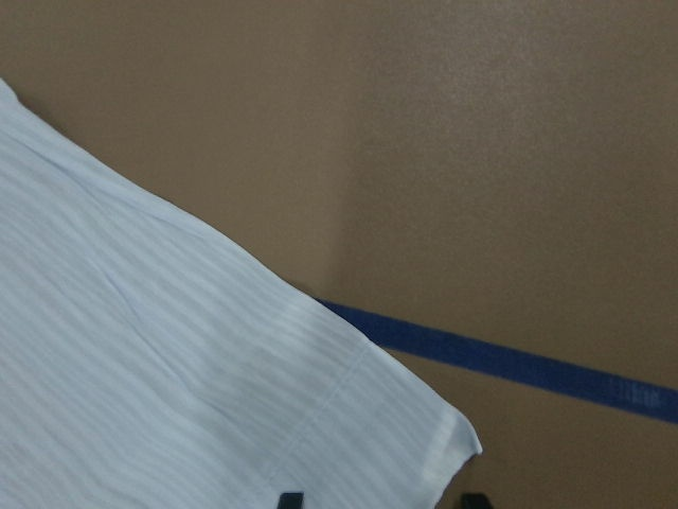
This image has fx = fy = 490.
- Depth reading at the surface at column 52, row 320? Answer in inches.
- The depth is 6.7 in.
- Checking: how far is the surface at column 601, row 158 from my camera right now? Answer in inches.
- Estimated at 6.3 in.
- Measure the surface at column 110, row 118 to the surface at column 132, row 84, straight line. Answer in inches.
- Looks like 0.6 in.
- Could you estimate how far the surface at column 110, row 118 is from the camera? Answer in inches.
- Roughly 7.1 in from the viewpoint.
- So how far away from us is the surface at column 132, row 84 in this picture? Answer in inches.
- 7.1 in, roughly.
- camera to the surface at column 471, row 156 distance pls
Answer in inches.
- 6.5 in.
